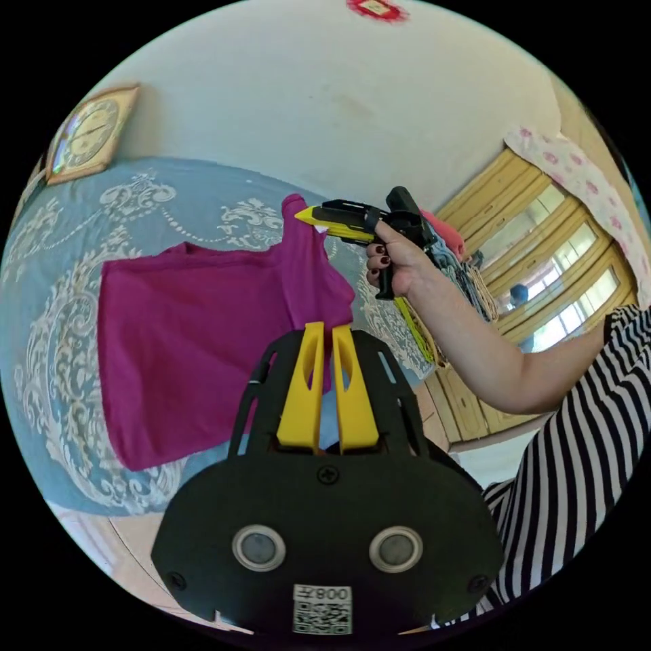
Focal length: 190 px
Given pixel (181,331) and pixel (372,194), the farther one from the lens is pixel (372,194).
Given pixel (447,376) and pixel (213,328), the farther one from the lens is pixel (447,376).
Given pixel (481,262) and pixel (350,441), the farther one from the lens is pixel (481,262).
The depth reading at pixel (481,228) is 1129 mm.
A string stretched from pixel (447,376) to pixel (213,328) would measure 1932 mm.
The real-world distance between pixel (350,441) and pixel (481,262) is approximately 1823 mm.
